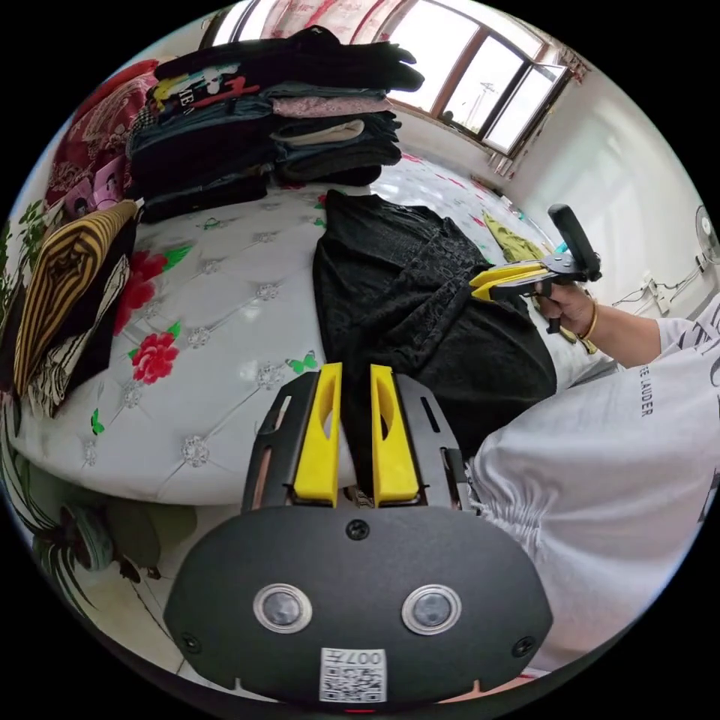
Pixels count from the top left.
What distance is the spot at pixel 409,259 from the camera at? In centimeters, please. 35.0 cm
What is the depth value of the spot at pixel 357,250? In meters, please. 0.315 m
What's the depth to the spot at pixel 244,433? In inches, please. 6.8 in
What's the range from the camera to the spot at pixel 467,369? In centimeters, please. 27.3 cm
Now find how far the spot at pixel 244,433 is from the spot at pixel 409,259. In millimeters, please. 368 mm
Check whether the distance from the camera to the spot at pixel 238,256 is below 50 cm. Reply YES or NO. YES
